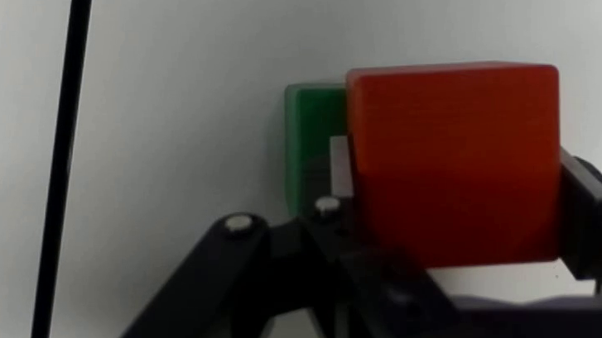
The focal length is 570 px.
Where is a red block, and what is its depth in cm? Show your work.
Position in the image: (456, 153)
Edge pixels: (353, 170), (560, 160)
Apparent size = sqrt((560 - 353)^2 + (170 - 160)^2) = 207 px
True size ≈ 5.3 cm
Distance = focal length * true size / apparent size = 570 * 5.3 / 207 = 14.6 cm
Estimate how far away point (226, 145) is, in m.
0.233
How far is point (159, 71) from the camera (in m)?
0.228
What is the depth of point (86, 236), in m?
0.228
